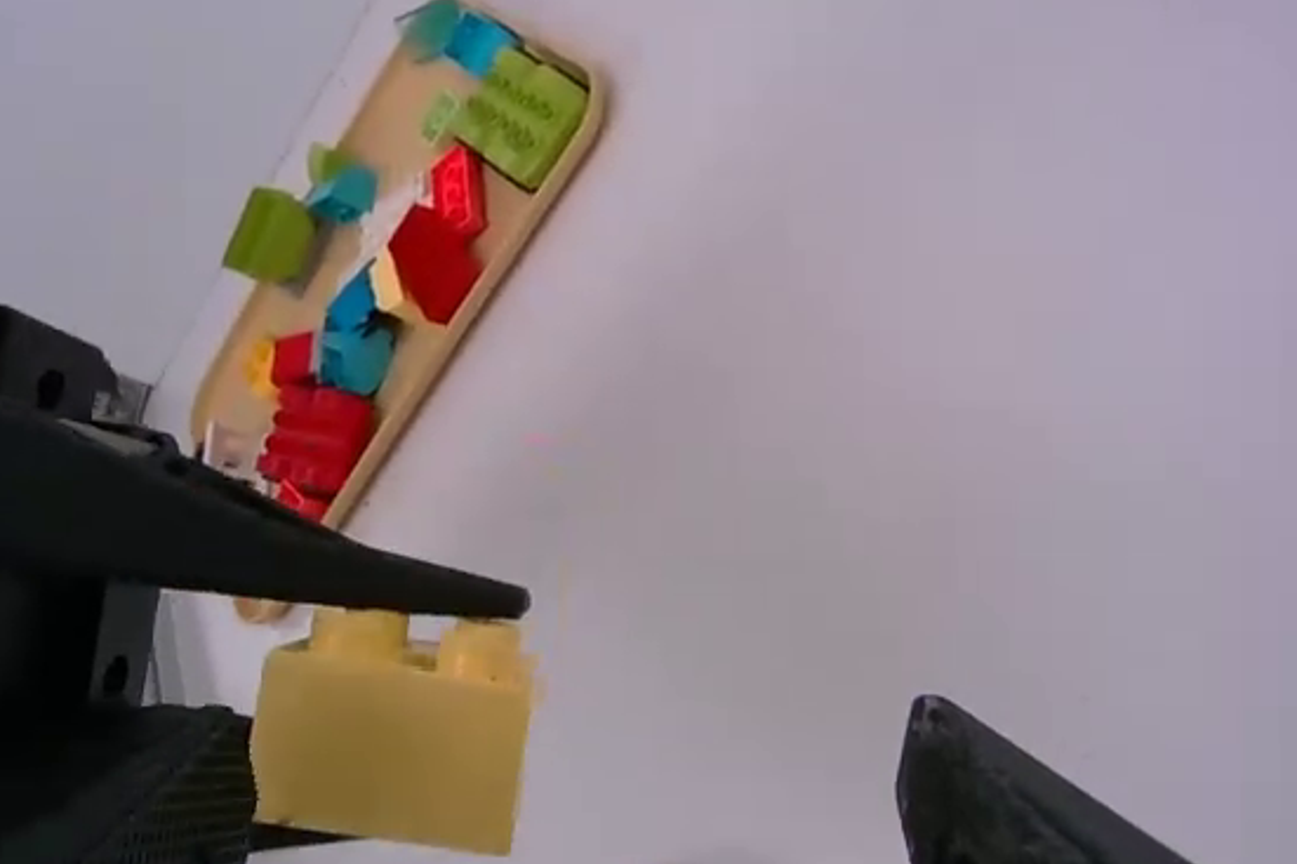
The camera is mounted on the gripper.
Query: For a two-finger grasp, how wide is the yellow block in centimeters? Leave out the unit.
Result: 3.3
